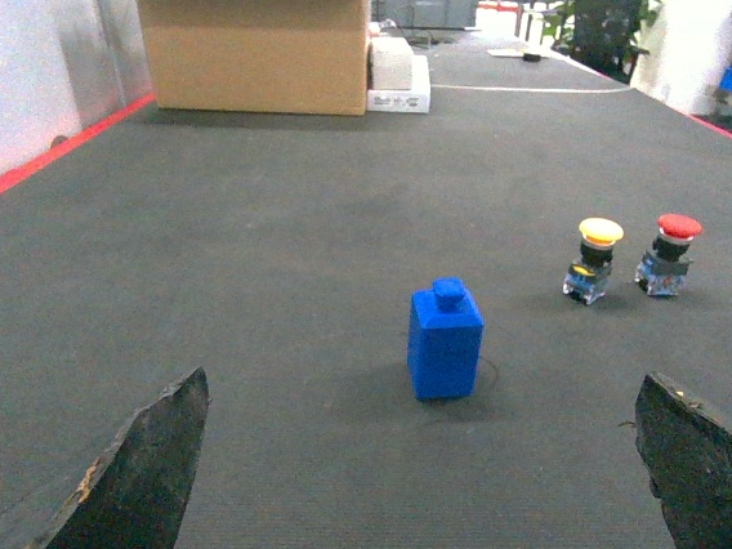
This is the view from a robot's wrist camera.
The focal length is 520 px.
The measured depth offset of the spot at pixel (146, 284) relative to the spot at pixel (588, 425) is 16.1 cm.
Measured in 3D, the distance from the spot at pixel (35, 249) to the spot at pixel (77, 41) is 60.1 cm.
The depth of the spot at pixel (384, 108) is 116.0 cm.
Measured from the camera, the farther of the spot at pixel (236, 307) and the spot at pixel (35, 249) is the spot at pixel (35, 249).
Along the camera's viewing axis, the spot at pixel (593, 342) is 45.7 cm out.
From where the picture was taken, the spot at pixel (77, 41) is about 100.1 cm away.
